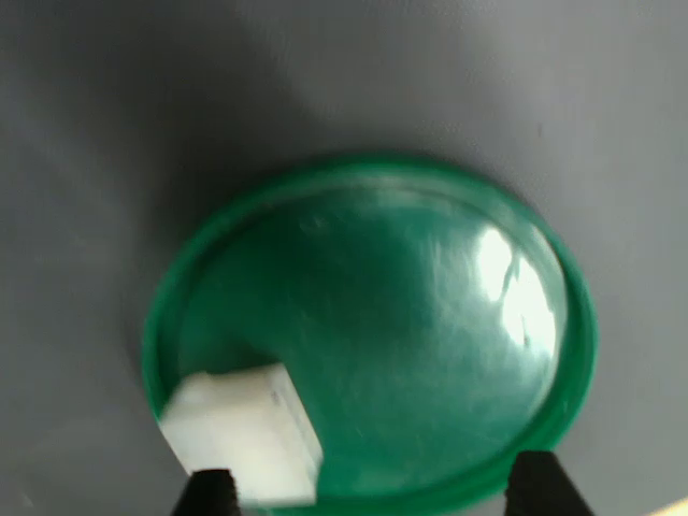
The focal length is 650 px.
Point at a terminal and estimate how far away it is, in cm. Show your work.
Pixel: (244, 432)
Edge pixels: (172, 449), (314, 432)
Apparent size = √((314 - 172)² + (449 - 432)²) = 143 px
Real size ≈ 2.9 cm
Depth = focal length · real size / apparent size = 650 · 2.9 / 143 = 13.2 cm
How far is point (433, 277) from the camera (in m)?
0.125
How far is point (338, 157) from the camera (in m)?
0.115
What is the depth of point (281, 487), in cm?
13.8
